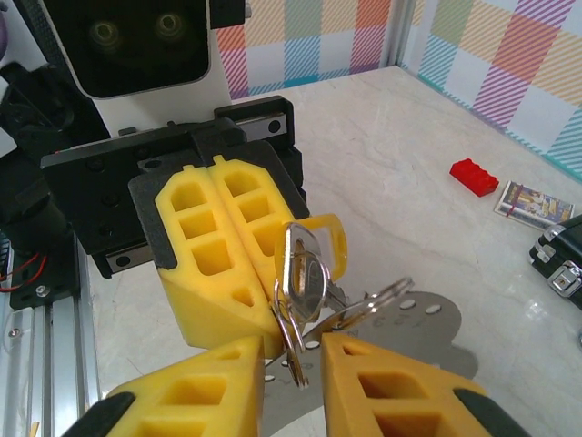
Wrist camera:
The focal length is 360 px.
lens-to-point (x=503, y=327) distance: 38.6 cm
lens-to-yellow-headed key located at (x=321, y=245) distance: 10.9 cm
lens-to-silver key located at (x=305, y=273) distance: 9.5 cm
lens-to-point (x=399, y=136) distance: 63.8 cm
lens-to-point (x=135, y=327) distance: 38.5 cm
